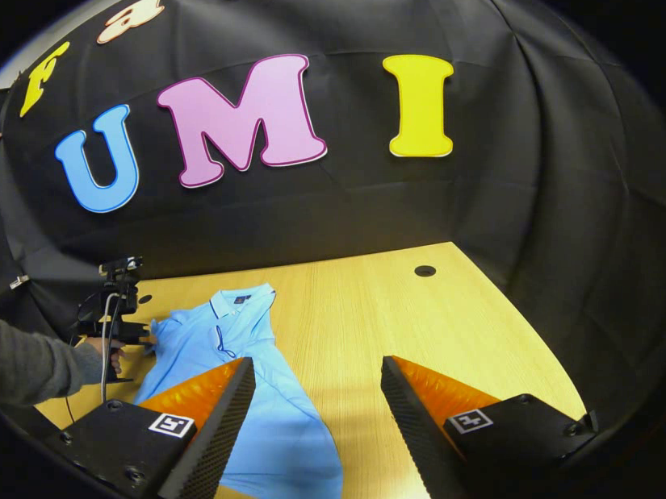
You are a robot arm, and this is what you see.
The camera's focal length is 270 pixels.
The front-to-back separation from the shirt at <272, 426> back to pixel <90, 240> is 25.9 centimetres.
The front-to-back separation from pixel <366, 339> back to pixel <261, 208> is 20.3 centimetres.
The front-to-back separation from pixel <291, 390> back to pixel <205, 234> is 32.4 centimetres.
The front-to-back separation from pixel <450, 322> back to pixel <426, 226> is 28.2 centimetres.
